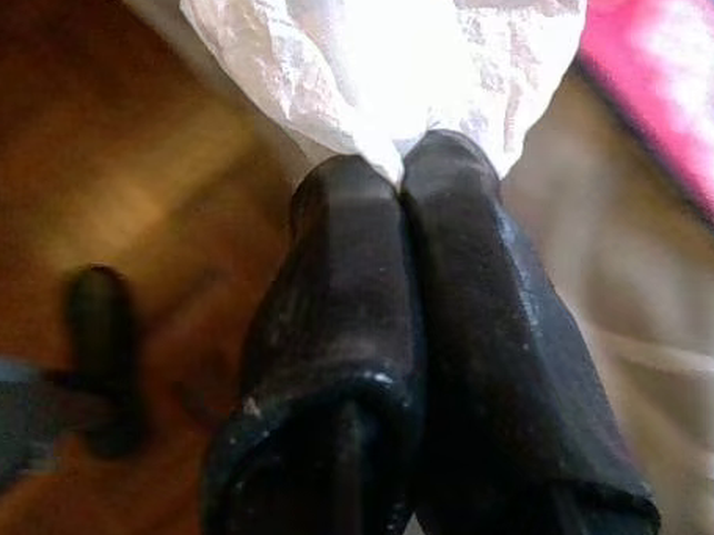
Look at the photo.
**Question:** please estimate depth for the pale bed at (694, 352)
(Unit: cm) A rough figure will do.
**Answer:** about 22 cm

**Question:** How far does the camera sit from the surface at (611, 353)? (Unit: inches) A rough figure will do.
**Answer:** about 9 in

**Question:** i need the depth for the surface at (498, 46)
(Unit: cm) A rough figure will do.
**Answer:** about 11 cm

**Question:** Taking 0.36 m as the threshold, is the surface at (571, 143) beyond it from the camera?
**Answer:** no

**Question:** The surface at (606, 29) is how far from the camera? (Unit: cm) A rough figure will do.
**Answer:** about 20 cm

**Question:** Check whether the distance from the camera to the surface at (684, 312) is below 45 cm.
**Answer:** yes

